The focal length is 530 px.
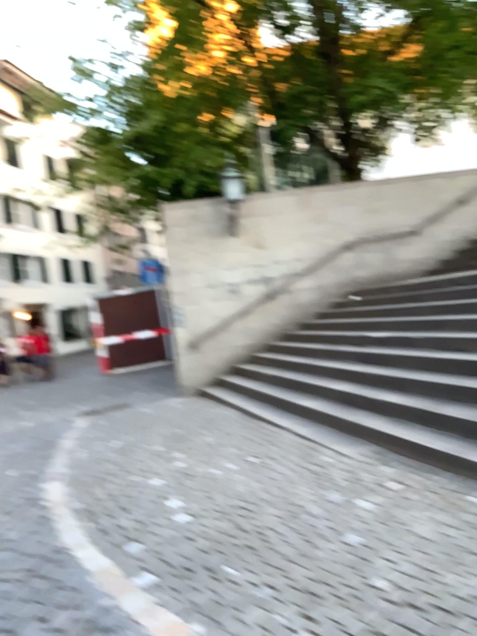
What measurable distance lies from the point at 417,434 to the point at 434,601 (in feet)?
6.65

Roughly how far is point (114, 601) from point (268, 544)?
34.9 inches

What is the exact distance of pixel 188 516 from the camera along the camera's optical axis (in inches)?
144

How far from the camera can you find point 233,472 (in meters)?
4.32

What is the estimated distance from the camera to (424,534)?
2895 mm

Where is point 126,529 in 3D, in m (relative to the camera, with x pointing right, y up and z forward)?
(-0.76, -1.49, 3.66)

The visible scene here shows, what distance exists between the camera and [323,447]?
4.58 metres

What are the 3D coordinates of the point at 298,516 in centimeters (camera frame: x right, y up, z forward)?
(38, -129, 336)

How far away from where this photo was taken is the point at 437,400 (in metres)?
4.62

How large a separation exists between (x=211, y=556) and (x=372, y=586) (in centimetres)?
99

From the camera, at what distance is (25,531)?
12.6 feet

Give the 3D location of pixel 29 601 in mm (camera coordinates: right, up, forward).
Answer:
(-1125, -1572, 2898)

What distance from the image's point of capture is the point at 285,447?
15.4 ft

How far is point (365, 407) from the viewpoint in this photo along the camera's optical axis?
494cm

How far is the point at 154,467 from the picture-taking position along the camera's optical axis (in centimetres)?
478
